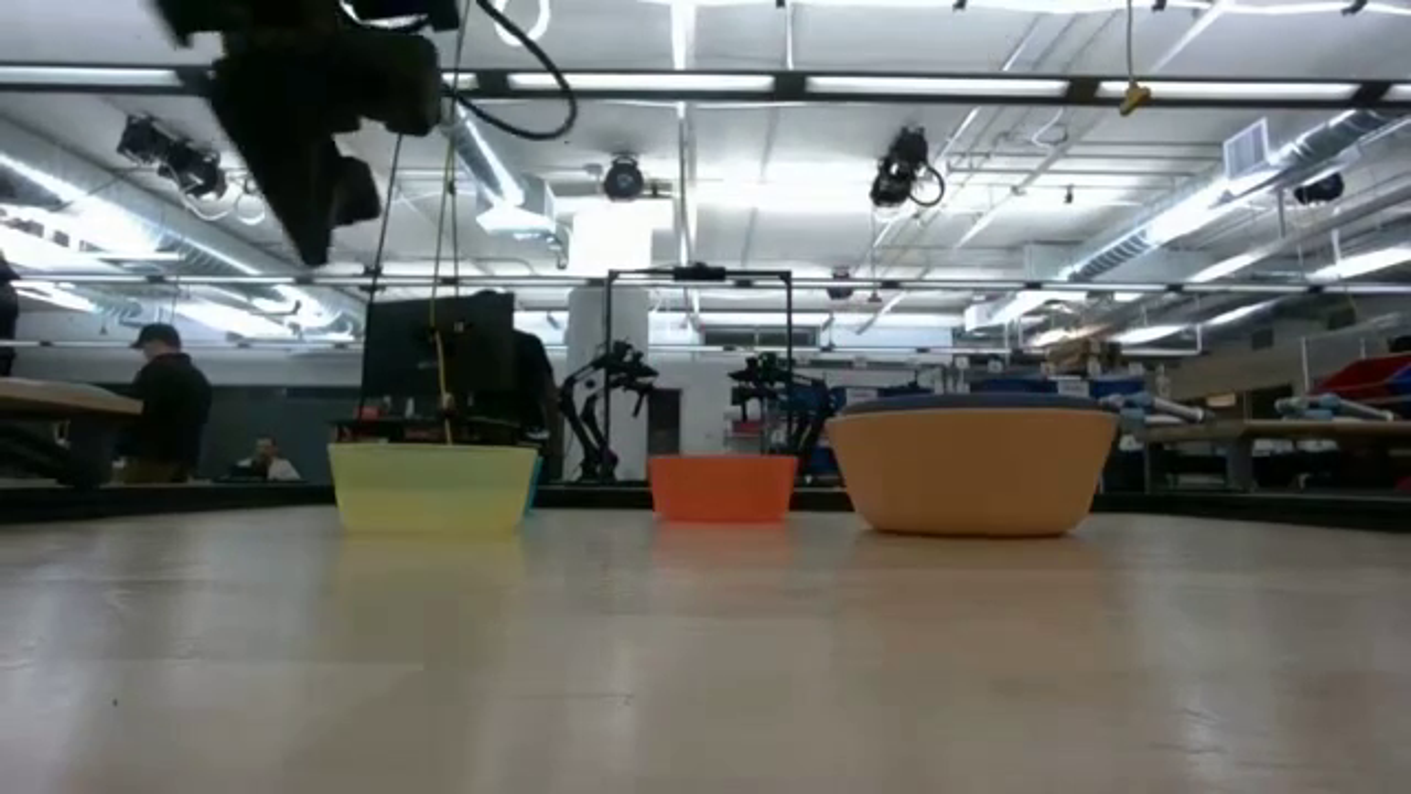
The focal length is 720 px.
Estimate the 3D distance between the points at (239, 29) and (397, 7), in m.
0.122
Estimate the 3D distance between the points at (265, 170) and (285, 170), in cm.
0.9
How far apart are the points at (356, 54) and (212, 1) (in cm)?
8.4
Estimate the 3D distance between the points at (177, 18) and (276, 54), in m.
0.040
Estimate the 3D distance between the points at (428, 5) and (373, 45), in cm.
6.3
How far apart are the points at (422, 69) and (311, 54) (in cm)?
5.6
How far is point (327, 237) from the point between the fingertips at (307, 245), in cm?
2.1
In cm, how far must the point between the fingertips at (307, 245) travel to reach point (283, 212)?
2.2
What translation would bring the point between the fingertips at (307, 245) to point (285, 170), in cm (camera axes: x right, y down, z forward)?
-0.2, -3.4, -1.6
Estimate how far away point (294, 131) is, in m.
0.364
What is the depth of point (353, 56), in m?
0.393
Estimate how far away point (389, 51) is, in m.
0.399
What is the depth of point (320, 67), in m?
0.387
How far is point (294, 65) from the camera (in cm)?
35.7
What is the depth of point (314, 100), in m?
0.364
